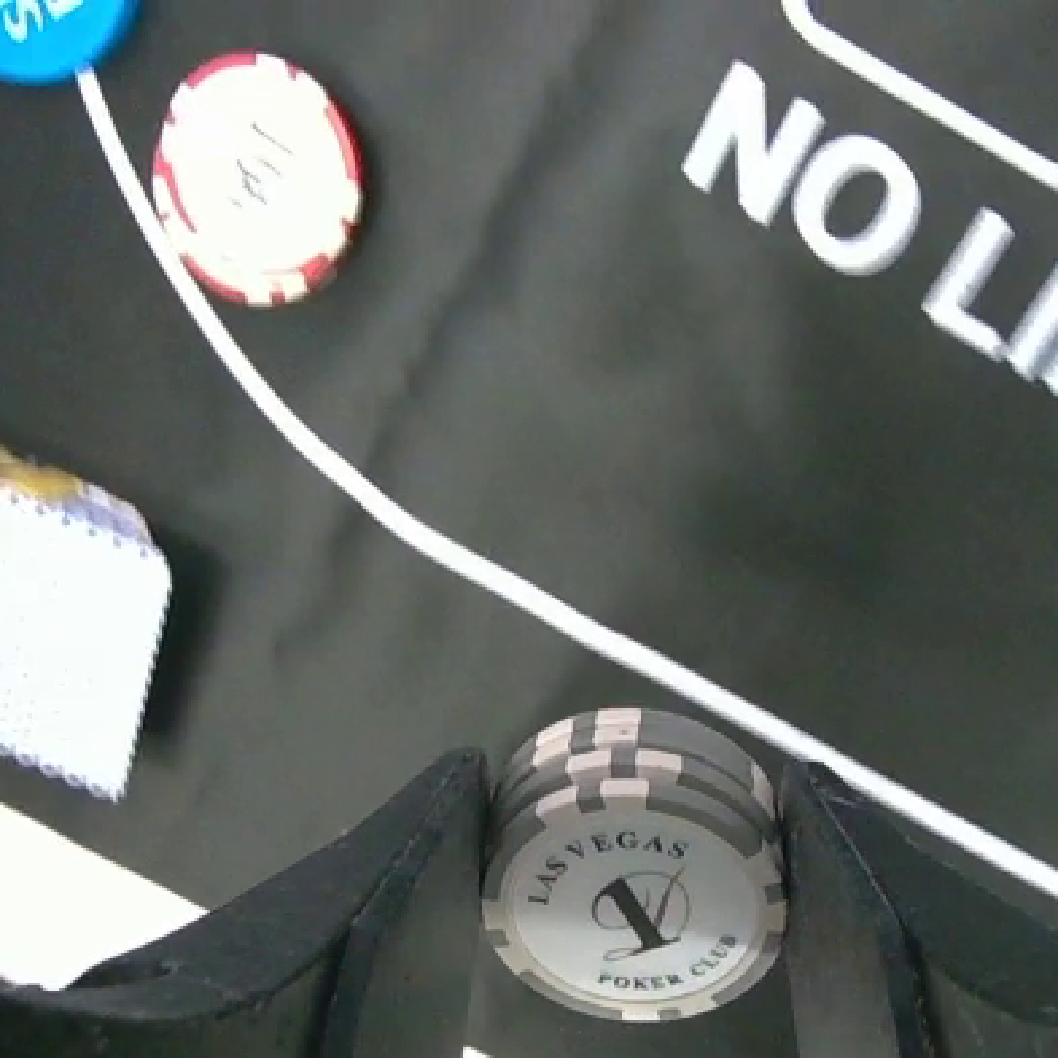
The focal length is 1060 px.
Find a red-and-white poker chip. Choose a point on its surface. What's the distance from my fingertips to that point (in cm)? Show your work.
Where the fingertips would meet: pixel (635, 776), depth: about 14.9 cm
Red-and-white poker chip: pixel (259, 168), depth: about 20.5 cm
Ahead = object depth - fingertip depth = 20.5 - 14.9 = 5.6 cm
Right of the fingertips: about -7.4 cm
Down from the fingertips: about -11.1 cm
Total distance = sqrt(ahead^2 + right^2 + down^2) = sqrt(5.6^2 + (-7.4)^2 + (-11.1)^2) = 14.5 cm
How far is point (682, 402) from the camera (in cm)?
22.0
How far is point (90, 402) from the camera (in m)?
0.238
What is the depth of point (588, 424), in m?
0.225
